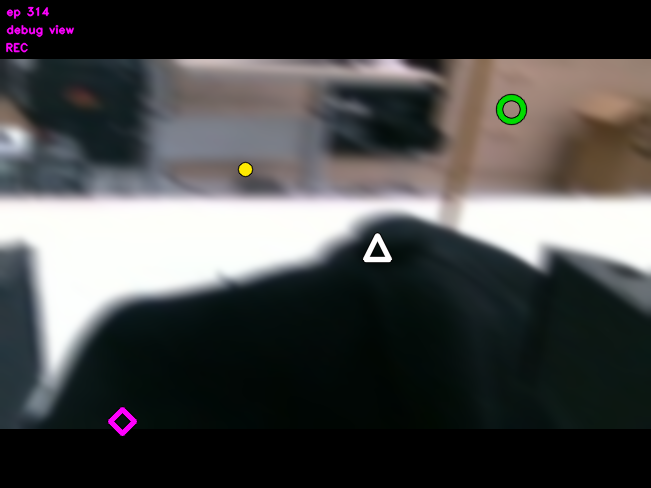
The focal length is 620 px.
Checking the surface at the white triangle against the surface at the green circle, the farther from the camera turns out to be the surface at the green circle.
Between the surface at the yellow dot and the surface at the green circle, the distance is 131 centimetres.
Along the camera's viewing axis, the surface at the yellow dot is 273 centimetres out.
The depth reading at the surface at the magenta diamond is 16 centimetres.
